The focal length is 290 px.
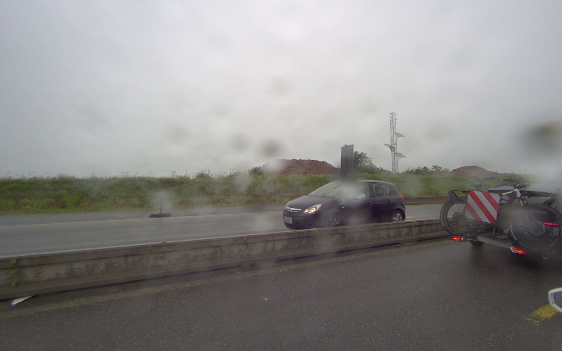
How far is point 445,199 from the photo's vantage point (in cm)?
507

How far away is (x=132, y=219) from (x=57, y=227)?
2.06 meters

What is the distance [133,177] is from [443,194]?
19108mm

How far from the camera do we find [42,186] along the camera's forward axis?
16.4 m

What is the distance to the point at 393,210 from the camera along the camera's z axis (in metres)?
5.41

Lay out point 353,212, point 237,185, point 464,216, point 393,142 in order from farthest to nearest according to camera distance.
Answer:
point 393,142 > point 237,185 > point 353,212 > point 464,216

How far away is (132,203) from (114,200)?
1.16 meters

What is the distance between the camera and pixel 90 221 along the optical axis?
9.09m

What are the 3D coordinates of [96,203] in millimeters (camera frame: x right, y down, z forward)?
(-9462, 1241, 14585)

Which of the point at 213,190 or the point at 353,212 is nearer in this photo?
the point at 353,212

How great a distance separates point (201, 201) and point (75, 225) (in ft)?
34.6

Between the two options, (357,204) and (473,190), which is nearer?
(473,190)

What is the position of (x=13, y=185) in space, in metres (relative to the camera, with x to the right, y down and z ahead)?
(-14.71, 0.44, 15.71)

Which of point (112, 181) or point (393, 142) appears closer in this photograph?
point (112, 181)

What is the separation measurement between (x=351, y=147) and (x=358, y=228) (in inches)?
477

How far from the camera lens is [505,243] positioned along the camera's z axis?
4529 mm

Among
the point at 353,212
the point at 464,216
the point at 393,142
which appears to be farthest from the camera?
the point at 393,142

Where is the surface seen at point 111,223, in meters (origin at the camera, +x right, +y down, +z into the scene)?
(-5.29, 1.36, 8.86)

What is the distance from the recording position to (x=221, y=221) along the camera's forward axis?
950 cm

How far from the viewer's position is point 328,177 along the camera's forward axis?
26581 mm

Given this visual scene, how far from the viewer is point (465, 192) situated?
4.95 meters

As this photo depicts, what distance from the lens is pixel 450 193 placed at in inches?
201

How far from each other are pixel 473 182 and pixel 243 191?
17.6 m
